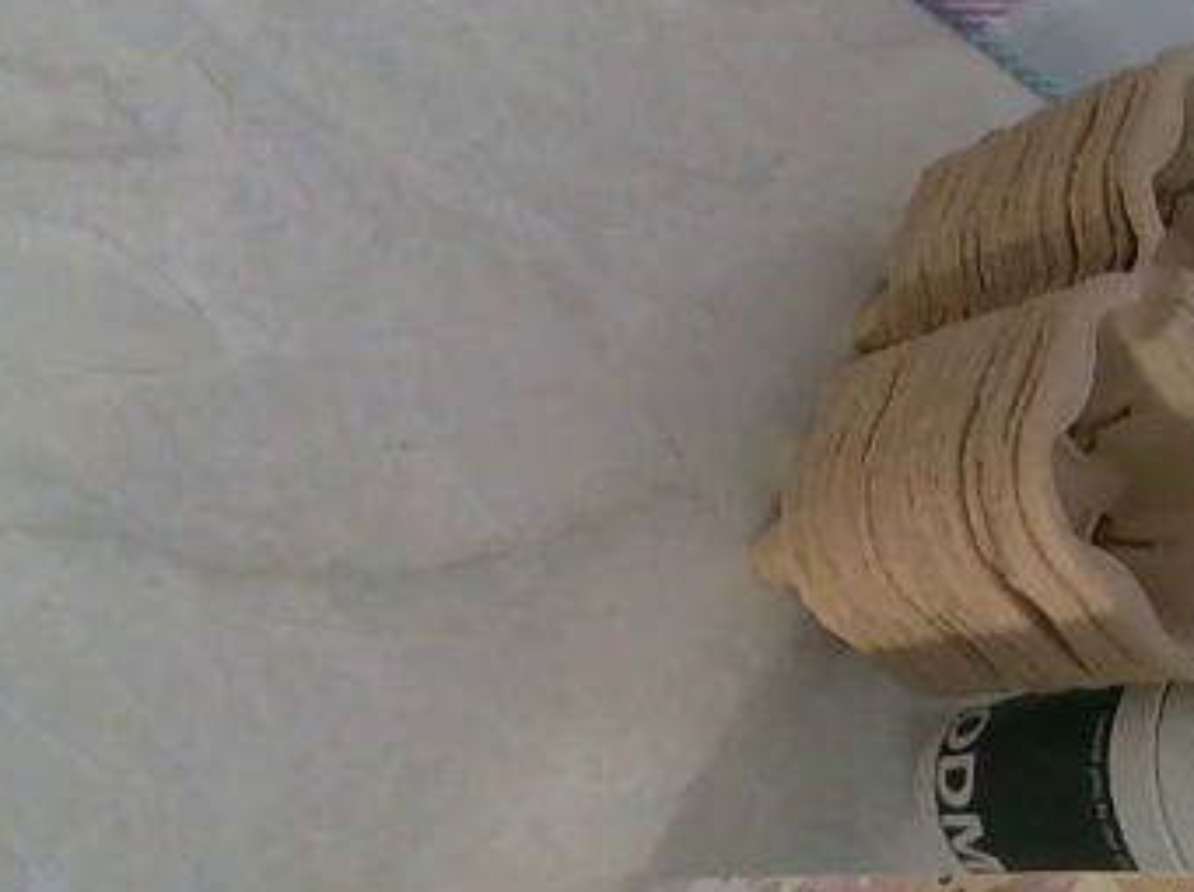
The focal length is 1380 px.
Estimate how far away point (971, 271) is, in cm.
46.2
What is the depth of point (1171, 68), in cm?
44.2
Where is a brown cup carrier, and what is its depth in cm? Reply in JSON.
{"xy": [1031, 487], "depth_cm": 36.3}
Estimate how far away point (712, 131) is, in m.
0.52
